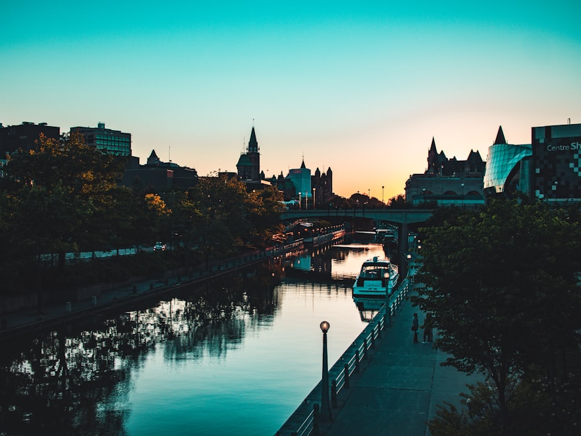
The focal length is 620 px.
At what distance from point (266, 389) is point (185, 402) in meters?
4.37

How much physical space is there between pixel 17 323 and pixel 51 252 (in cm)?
1036

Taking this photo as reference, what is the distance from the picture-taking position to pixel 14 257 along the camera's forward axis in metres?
49.1

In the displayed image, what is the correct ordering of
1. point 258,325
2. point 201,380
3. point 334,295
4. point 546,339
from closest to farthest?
point 546,339, point 201,380, point 258,325, point 334,295

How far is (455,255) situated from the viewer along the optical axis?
1958 cm

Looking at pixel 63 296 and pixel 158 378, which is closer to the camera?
pixel 158 378

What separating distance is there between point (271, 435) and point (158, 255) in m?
51.1

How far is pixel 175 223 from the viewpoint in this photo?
261 ft

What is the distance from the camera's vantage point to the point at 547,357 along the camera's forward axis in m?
19.4

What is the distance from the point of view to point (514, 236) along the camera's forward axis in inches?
785

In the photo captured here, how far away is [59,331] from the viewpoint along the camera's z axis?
42.5 metres

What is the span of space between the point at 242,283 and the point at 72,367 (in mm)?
40730

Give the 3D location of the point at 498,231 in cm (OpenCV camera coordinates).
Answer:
(662, 42, 1984)

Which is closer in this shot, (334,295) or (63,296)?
(63,296)

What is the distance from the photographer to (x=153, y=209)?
76.4 m

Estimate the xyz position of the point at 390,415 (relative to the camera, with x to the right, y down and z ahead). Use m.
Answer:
(3.86, 7.62, 24.04)

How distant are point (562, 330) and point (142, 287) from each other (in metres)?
48.1

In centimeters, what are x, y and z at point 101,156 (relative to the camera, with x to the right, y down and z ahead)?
(-1831, -595, 5979)

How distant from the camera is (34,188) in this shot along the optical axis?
49.2 m

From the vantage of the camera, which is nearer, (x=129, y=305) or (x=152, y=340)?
(x=152, y=340)

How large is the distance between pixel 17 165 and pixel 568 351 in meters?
46.8

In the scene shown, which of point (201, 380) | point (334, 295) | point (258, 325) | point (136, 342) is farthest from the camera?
point (334, 295)

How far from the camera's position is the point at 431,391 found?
27.1 m
